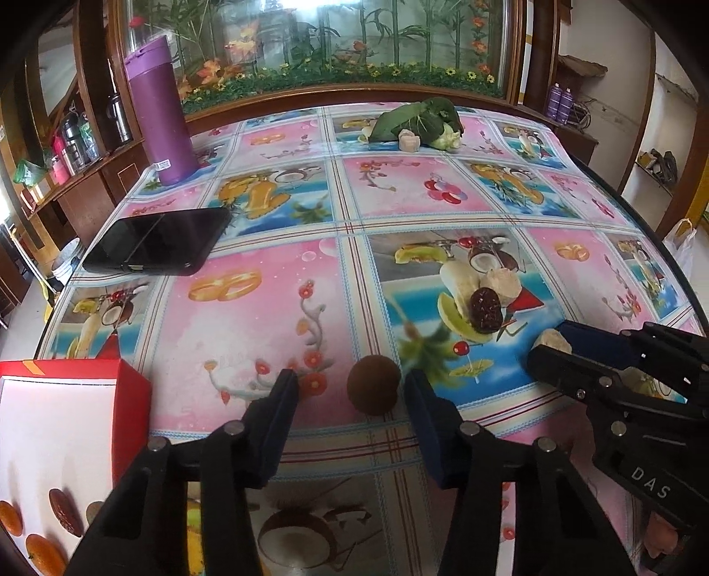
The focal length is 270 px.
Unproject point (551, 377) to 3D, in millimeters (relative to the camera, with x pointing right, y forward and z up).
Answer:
(99, 104, -35)

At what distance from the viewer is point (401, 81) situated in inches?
34.42

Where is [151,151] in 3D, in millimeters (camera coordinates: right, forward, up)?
(-268, 250, 207)

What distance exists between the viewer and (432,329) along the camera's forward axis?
0.145 meters

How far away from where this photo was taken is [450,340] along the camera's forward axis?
14.0 centimetres

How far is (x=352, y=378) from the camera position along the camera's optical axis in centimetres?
11.8

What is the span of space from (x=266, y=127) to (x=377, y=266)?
0.355m

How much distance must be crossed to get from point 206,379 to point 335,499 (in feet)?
0.294

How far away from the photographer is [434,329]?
0.145 meters

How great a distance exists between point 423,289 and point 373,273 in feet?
0.109

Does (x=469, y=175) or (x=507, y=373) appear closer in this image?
(x=507, y=373)

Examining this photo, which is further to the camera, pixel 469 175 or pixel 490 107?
pixel 490 107

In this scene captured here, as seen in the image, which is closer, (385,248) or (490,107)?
(385,248)

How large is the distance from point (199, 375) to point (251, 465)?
0.087 metres

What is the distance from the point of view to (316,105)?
88.7 centimetres

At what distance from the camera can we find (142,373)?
0.424ft

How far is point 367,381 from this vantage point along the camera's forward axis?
0.116 metres

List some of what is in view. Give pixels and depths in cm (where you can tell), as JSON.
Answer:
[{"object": "red tray", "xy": [128, 390], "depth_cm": 9.9}, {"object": "round brown fruit", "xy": [374, 390], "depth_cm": 11.6}, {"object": "black phone", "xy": [155, 241], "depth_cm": 18.9}, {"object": "purple flask", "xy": [160, 117], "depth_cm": 21.9}, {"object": "date", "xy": [66, 511]}]
